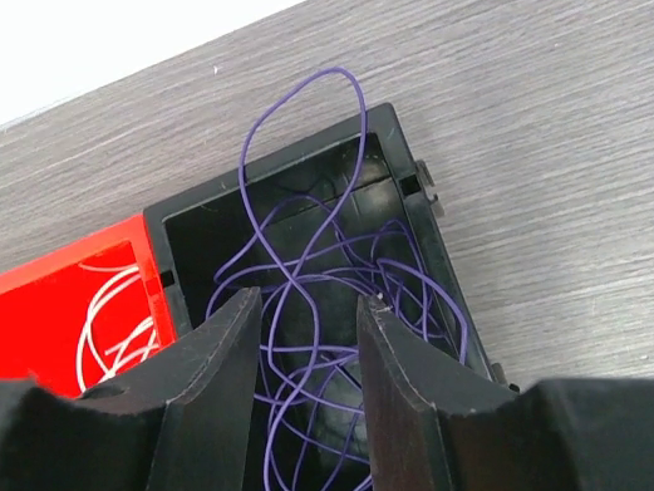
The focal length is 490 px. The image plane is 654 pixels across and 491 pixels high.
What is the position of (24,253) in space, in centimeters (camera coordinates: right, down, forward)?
(-21.5, 0.5, 34.1)

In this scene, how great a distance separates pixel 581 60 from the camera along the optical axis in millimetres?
244

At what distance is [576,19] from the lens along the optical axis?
0.806ft

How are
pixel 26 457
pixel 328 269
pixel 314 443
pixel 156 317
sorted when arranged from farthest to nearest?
pixel 328 269 → pixel 314 443 → pixel 156 317 → pixel 26 457

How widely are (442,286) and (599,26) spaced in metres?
0.165

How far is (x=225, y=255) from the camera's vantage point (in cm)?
24.0

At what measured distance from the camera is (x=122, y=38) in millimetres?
337

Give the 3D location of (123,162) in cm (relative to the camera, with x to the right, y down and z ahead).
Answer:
(-13.5, -5.5, 32.1)

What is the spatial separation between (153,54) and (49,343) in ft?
0.641

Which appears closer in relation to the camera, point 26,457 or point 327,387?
point 26,457

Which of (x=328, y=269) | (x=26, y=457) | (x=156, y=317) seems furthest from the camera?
(x=328, y=269)

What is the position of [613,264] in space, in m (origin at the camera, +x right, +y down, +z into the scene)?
(0.136, 0.009, 0.234)

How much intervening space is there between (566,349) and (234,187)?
17.4 centimetres

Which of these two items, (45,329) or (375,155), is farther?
(45,329)

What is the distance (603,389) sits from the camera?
3.4 cm

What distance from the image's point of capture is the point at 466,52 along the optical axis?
0.260 meters

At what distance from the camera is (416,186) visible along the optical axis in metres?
0.189

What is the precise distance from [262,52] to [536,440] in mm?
296

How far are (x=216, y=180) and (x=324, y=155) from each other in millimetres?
48

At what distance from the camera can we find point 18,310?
0.262m

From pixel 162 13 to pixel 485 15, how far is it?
20.7 cm

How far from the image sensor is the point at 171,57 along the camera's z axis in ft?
1.044

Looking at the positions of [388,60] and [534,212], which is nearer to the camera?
[534,212]
